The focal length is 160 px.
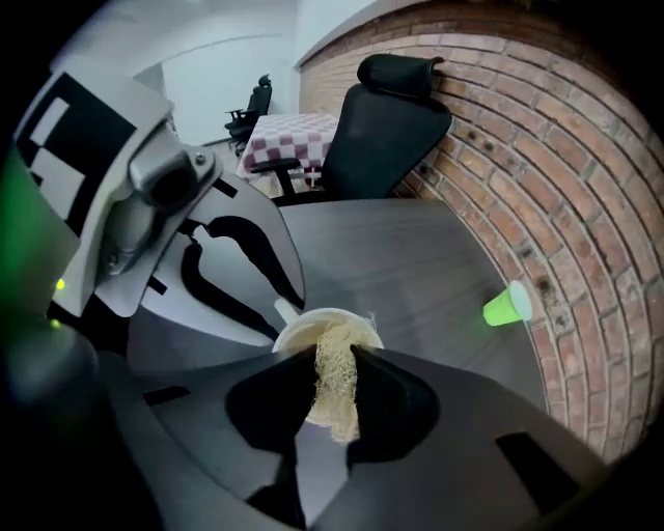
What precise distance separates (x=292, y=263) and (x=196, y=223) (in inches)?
2.83

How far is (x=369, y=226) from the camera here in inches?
12.84

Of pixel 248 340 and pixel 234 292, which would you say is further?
pixel 234 292

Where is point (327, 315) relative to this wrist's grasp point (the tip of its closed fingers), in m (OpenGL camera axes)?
(0.001, 0.014, -0.018)

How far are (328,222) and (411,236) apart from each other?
187 millimetres

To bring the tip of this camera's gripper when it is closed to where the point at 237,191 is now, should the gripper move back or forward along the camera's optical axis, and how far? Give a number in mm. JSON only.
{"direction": "back", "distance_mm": 20}

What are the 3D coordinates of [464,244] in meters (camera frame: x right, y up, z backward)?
(0.348, 0.066, -0.349)

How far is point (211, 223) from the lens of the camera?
7.9cm

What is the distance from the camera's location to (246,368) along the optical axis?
5.8 cm

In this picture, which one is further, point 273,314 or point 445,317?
point 445,317

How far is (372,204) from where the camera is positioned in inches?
14.57

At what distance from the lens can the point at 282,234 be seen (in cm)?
11.3

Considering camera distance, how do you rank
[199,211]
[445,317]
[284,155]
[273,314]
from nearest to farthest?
[199,211] → [273,314] → [445,317] → [284,155]

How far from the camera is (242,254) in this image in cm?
25.5

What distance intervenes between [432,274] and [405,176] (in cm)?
35.5

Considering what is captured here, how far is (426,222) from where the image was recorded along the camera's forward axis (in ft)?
1.204

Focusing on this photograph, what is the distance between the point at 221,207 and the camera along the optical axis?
0.080 metres

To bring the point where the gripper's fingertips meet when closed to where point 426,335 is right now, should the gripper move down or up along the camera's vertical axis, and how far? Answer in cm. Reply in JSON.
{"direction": "down", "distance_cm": 5.3}

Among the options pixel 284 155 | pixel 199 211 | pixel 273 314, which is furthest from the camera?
pixel 284 155

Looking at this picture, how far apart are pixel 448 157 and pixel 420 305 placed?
499mm

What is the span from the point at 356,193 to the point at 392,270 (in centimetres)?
47.1

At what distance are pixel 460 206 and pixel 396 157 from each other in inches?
10.22

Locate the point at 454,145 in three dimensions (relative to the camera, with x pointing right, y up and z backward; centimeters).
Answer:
(37.6, 38.6, -34.2)

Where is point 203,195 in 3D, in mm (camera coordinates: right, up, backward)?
(-77, 43, -72)

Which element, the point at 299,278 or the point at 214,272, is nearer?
the point at 299,278

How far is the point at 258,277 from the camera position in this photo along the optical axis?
23.7 centimetres

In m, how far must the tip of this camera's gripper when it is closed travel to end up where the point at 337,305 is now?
0.122
